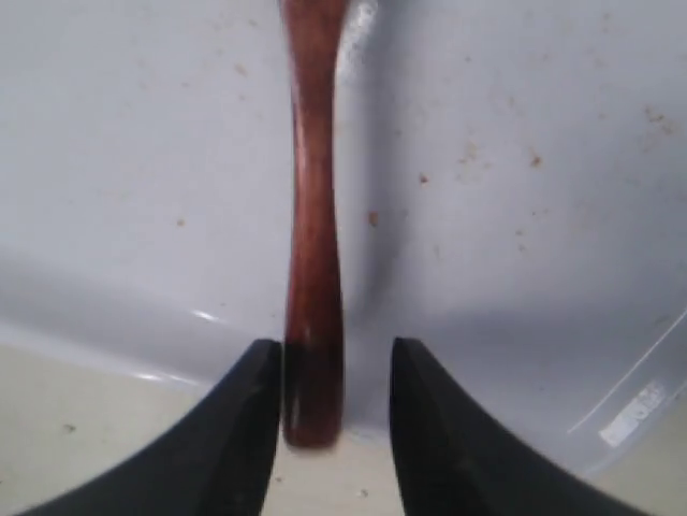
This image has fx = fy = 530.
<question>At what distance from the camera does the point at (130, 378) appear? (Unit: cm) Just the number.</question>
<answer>14.3</answer>
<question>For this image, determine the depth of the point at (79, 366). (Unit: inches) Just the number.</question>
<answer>5.5</answer>
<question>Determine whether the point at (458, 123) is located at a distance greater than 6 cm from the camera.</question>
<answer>Yes.</answer>
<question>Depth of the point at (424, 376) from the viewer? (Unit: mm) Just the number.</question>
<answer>97</answer>
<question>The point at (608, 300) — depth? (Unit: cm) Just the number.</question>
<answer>15.8</answer>
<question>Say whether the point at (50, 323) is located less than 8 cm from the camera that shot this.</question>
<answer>No.</answer>
